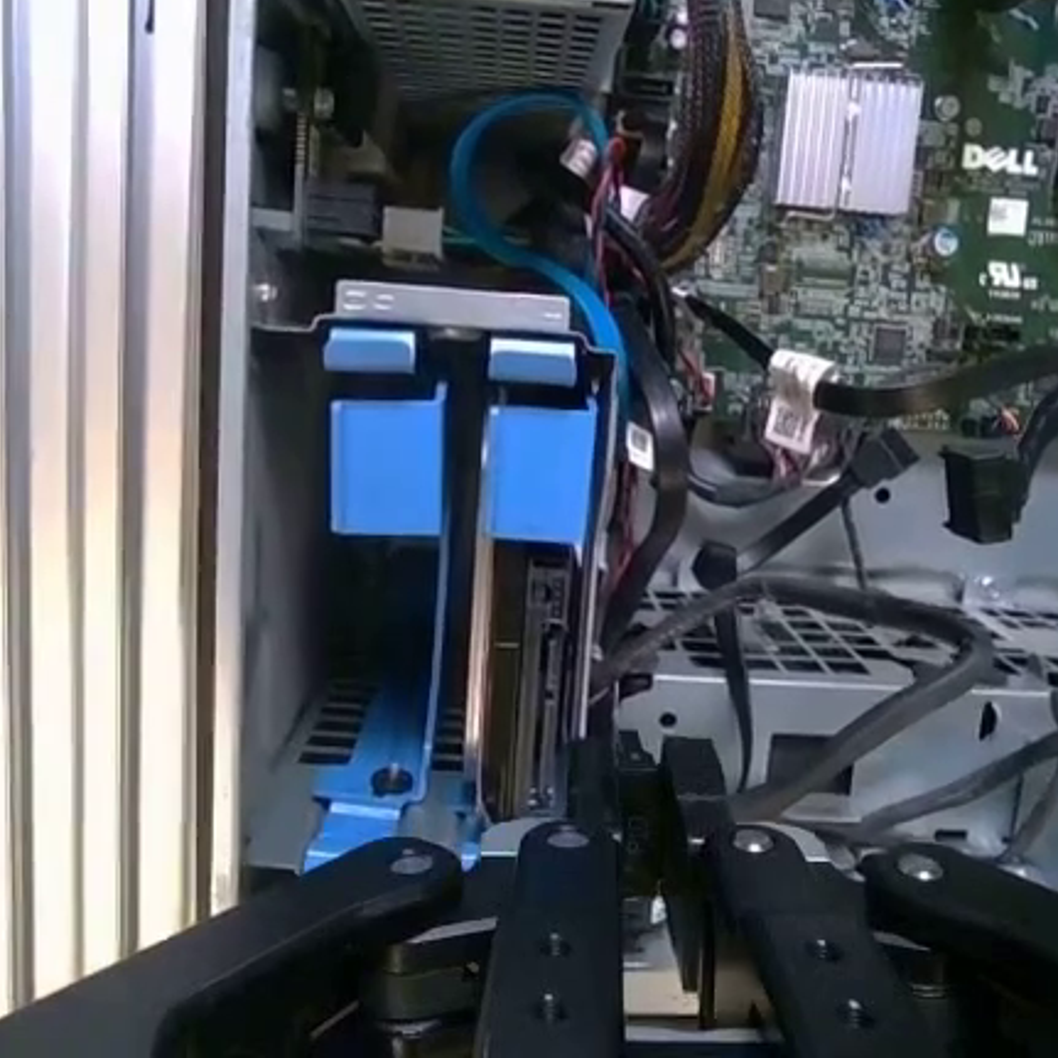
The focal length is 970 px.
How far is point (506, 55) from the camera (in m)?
0.199
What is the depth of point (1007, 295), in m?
0.324
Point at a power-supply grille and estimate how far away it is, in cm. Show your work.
Pixel: (443, 45)
Opposite edges: (375, 42), (612, 60)
Span in the image = sqrt((612 - 375)^2 + (60 - 42)^2) = 238 px
Actual span ≈ 4.9 cm
Depth = focal length * actual span / span in the image = 970 * 4.9 / 238 = 20.0 cm
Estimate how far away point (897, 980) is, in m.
0.084
